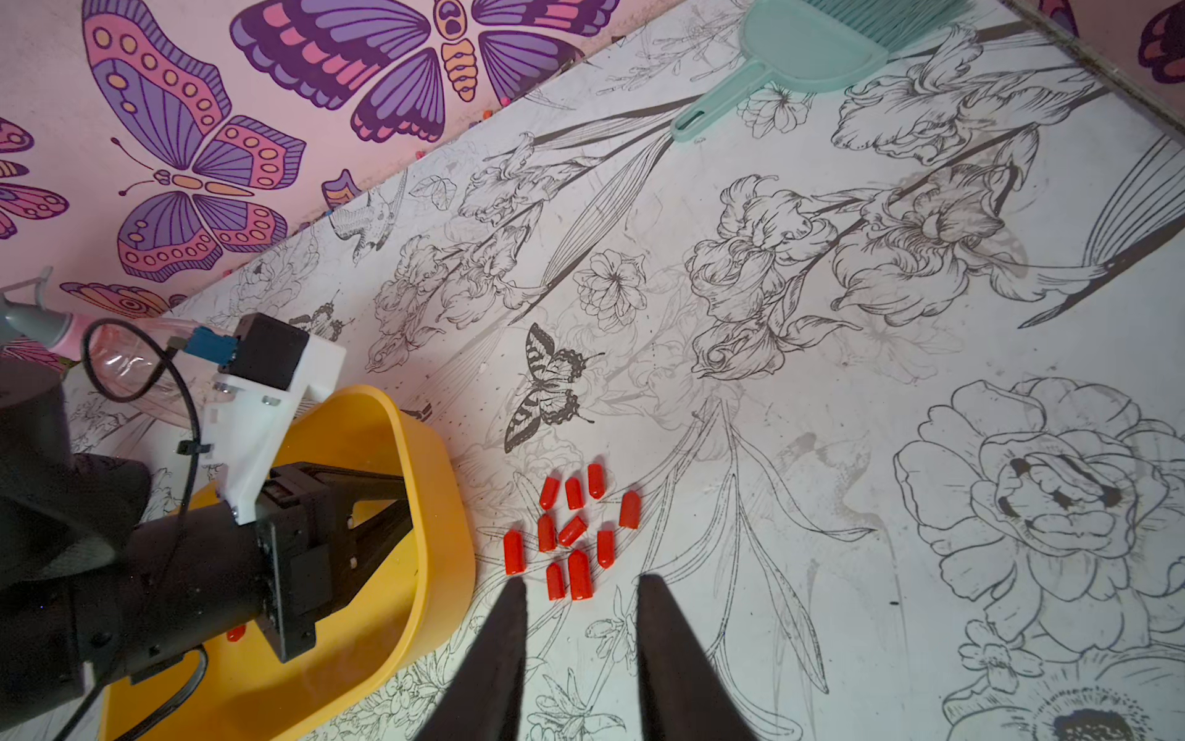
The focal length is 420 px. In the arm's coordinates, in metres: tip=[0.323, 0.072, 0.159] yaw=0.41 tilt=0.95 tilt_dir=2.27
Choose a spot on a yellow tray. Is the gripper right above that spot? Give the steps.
Yellow tray: at (261, 698)
Going straight down, the gripper lands at: (687, 584)
Gap right in the picture ≈ -0.301 m
Gap up in the picture ≈ -0.073 m
Picture right, in the arm's axes = (cos(yaw), sin(yaw)) = (cos(0.41), sin(0.41)) = (0.917, 0.399)
Picture up, in the arm's axes = (-sin(yaw), cos(yaw)) = (-0.399, 0.917)
Move = gap right · picture right + gap up · picture up = -0.301 · (0.917, 0.399) + (-0.073) · (-0.399, 0.917) = (-0.247, -0.187) m
New position = tip + move = (0.323, 0.072) + (-0.247, -0.187) = (0.076, -0.115) m
Length of the move = √((-0.247)² + (-0.187)²) = 0.310 m
Lined up (within 0.02 m)? 0.310 ≥ 0.02, so no
